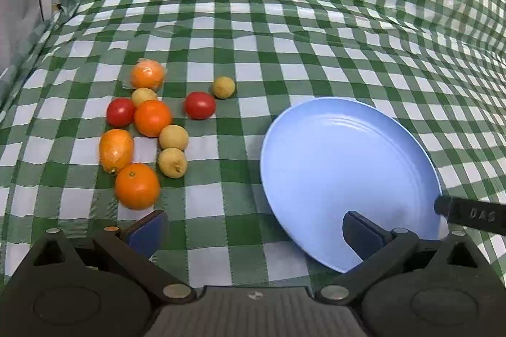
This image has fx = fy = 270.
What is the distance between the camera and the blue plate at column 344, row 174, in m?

0.261

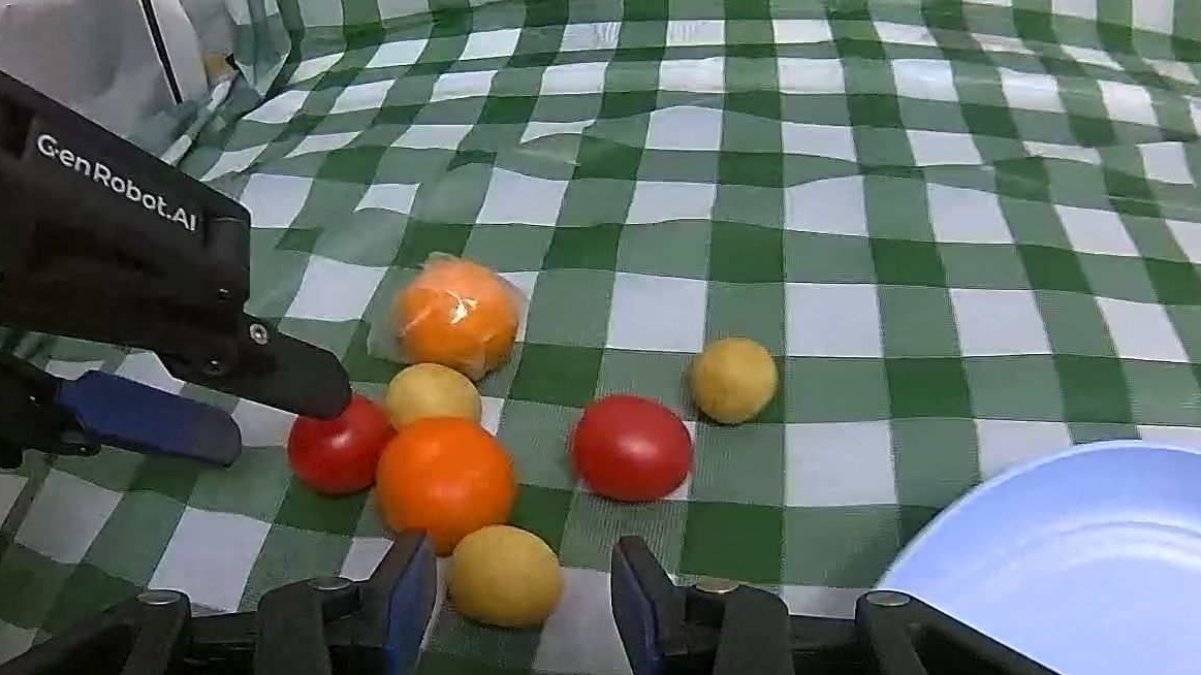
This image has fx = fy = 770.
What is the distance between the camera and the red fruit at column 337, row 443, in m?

0.219

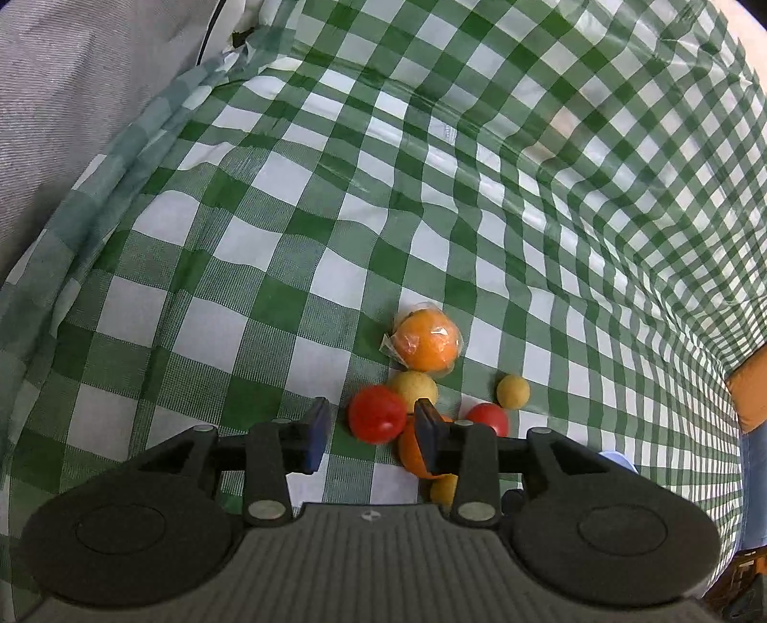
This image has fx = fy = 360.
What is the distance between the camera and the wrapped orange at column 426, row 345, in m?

0.201

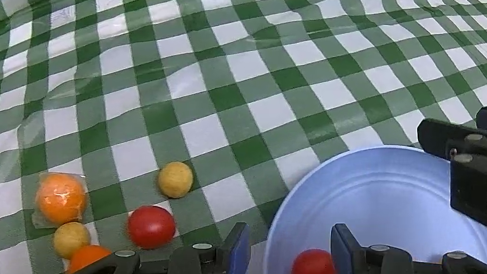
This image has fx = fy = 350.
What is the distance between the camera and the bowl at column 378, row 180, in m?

0.273

